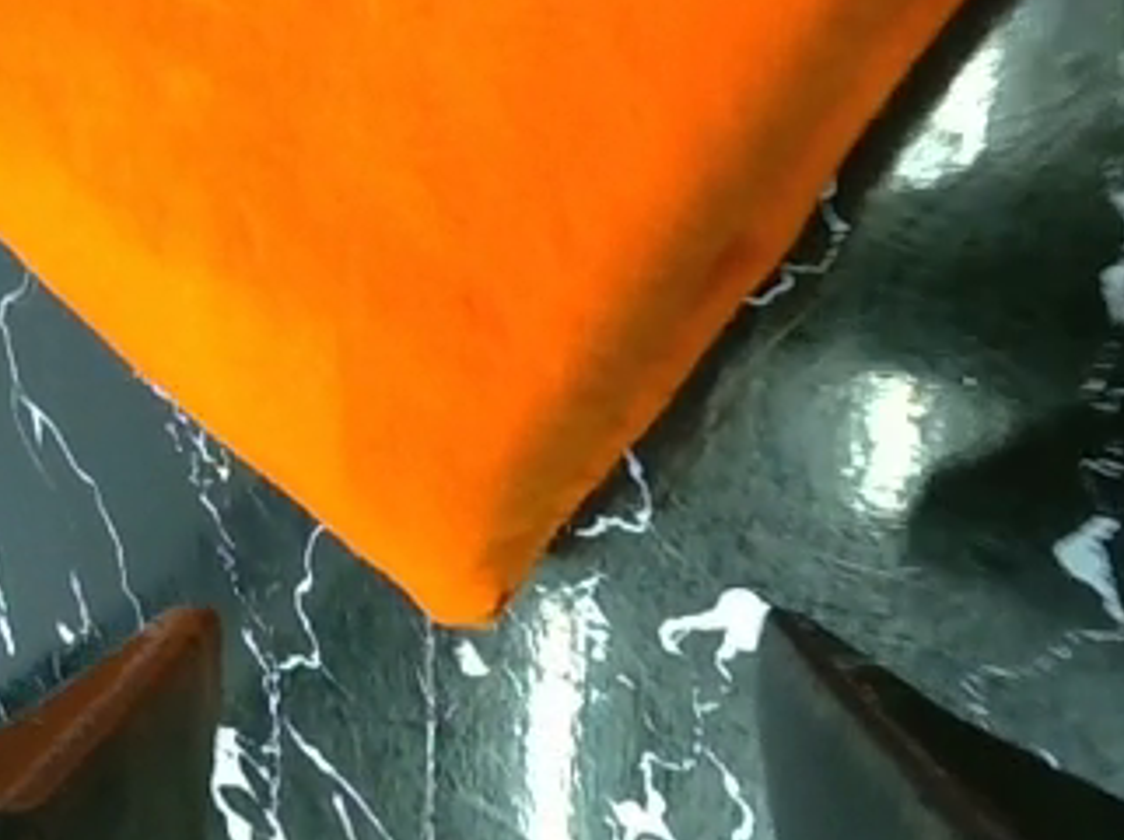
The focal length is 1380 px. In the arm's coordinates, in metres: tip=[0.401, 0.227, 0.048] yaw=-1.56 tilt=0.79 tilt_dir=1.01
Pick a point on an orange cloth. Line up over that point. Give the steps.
Orange cloth: at (404, 1)
Where the gripper would land: (680, 503)
Gap right in the picture ≈ -0.027 m
Gap up in the picture ≈ 0.060 m
Picture right, in the arm's axes = (cos(yaw), sin(yaw)) = (cos(-1.56), sin(-1.56)) = (0.011, -1.000)
Picture up, in the arm's axes = (-sin(yaw), cos(yaw)) = (1.000, 0.011)
Move = gap right × picture right + gap up × picture up = -0.027 × (0.011, -1.000) + 0.060 × (1.000, 0.011) = (0.060, 0.028) m
Goal = tip + move = (0.401, 0.227) + (0.060, 0.028) = (0.461, 0.255) m
Length of the move = √(0.060² + 0.028²) = 0.066 m
Lined up to begin with (within 0.02 m)? 0.066 ≥ 0.02, so no
